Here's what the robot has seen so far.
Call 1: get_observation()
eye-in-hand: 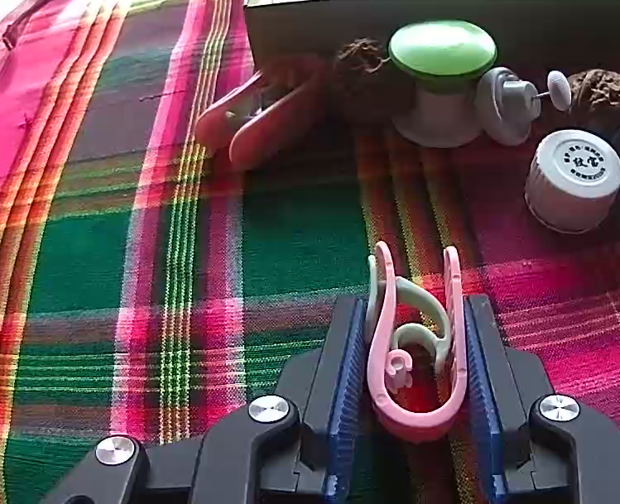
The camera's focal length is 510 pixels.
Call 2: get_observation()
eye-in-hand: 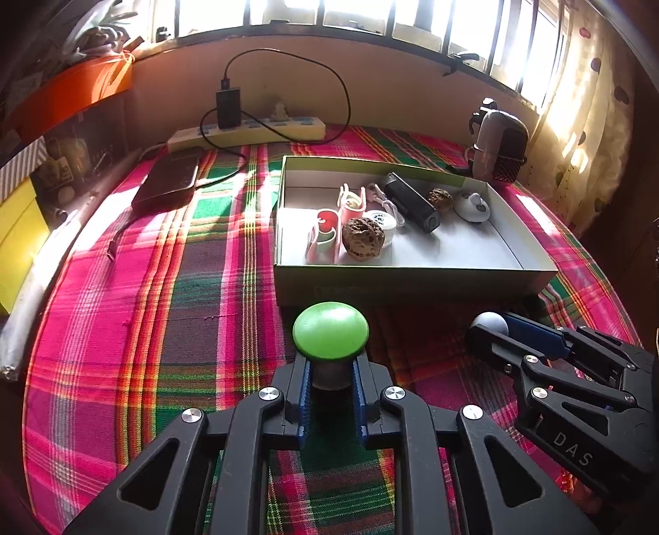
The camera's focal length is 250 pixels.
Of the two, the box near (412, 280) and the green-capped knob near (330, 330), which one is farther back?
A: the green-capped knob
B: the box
B
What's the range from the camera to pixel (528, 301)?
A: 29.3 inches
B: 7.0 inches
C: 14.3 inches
B
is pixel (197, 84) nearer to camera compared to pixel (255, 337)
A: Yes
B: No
B
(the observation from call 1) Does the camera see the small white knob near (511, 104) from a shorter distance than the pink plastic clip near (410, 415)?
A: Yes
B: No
B
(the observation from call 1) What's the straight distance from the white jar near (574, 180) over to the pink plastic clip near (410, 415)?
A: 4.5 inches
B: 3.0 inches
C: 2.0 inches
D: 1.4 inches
B
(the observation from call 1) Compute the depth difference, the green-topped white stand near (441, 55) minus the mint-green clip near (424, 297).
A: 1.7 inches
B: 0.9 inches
B
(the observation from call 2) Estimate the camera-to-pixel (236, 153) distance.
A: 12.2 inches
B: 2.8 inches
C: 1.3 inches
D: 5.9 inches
A
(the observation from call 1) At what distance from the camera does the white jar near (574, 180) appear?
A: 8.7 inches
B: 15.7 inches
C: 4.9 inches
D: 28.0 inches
C
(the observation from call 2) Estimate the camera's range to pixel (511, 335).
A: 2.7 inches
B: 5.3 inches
B
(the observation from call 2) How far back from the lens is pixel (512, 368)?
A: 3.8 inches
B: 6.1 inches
A
